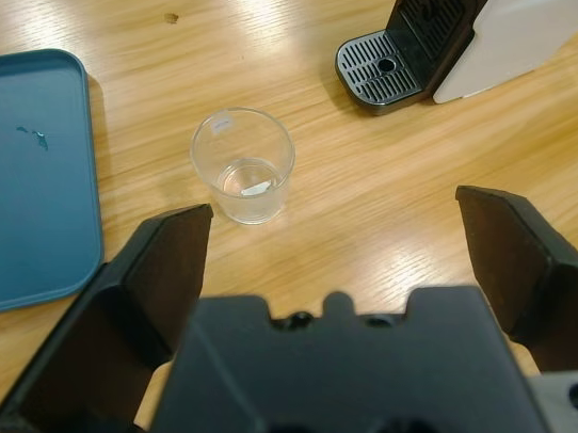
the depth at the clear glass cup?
30.5 centimeters
